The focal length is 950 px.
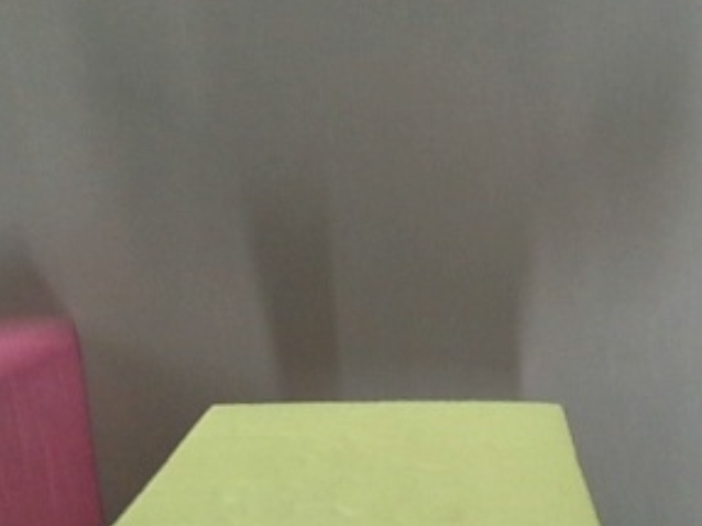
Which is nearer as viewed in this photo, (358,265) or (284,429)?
(284,429)

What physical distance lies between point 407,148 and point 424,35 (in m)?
0.027

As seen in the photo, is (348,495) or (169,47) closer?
(348,495)

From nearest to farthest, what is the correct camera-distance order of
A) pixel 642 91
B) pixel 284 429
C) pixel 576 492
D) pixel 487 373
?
pixel 576 492 < pixel 284 429 < pixel 642 91 < pixel 487 373

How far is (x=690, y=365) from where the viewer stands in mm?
226

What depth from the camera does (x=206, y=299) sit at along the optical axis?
254mm

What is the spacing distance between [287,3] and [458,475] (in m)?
0.143

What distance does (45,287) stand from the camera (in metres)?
0.265

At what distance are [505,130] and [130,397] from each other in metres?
0.125

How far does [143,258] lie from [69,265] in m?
0.021

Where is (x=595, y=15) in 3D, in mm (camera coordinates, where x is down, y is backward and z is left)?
(-57, -216, -56)

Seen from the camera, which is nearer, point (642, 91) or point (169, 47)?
point (642, 91)

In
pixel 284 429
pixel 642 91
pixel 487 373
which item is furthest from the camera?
pixel 487 373

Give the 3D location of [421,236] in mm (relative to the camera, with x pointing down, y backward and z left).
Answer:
(-7, -236, -18)

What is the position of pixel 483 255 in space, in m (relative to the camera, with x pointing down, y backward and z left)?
(-0.002, -0.233, -0.033)

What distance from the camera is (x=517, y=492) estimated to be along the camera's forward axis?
12.0 cm

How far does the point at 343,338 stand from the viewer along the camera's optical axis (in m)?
0.246

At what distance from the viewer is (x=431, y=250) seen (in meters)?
0.236

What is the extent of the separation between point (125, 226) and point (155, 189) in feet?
0.044

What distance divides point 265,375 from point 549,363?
0.246 feet

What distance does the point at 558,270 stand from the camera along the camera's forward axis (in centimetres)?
22.9

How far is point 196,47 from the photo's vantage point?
0.240m

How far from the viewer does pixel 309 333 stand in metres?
0.248
